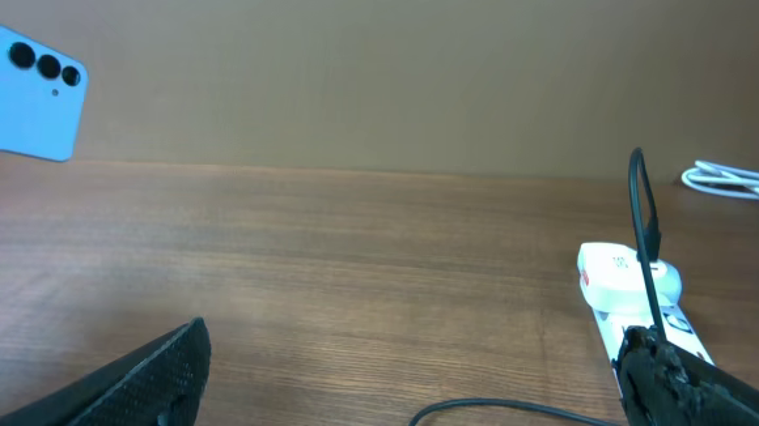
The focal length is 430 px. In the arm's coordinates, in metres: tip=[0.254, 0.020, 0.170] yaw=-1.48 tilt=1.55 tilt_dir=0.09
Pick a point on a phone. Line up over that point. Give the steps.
Phone: pixel (42, 75)
Going straight down, the gripper lands: below the image
Gap right in the image ≈ -0.229 m
Gap up in the image ≈ 0.190 m
Image right, in the arm's axes = (cos(yaw), sin(yaw)) = (cos(-1.48), sin(-1.48)) = (0.091, -0.996)
Image up, in the arm's axes = (-sin(yaw), cos(yaw)) = (0.996, 0.091)
Move = gap right · image right + gap up · image up = -0.229 · (0.091, -0.996) + 0.190 · (0.996, 0.091) = (0.168, 0.245) m
Goal = tip + move = (0.254, 0.020) + (0.168, 0.245) = (0.422, 0.265) m
Distance to move = √(0.168² + 0.245²) = 0.297 m
Lined up before the move (within 0.02 m)? 0.297 ≥ 0.02, so no
